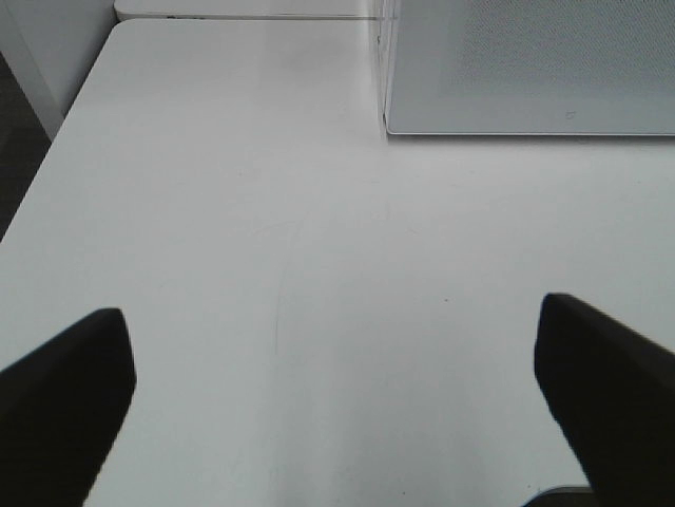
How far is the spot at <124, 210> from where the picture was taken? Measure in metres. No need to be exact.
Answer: About 0.49 m
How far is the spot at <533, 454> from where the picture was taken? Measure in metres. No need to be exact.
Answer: About 0.35 m
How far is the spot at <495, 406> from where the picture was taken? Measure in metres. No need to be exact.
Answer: About 0.37 m
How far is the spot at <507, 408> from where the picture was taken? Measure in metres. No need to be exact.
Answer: About 0.37 m
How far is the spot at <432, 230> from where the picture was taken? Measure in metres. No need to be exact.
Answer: About 0.47 m
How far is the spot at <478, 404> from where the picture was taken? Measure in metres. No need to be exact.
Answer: About 0.37 m
